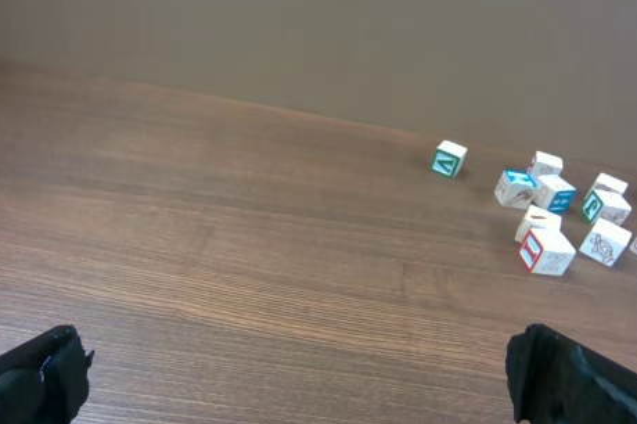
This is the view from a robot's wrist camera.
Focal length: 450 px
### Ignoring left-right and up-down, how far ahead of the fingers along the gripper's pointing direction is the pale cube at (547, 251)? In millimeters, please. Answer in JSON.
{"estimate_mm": 255}

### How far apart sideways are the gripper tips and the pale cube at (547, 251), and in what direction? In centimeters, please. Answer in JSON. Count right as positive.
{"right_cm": 21.1}

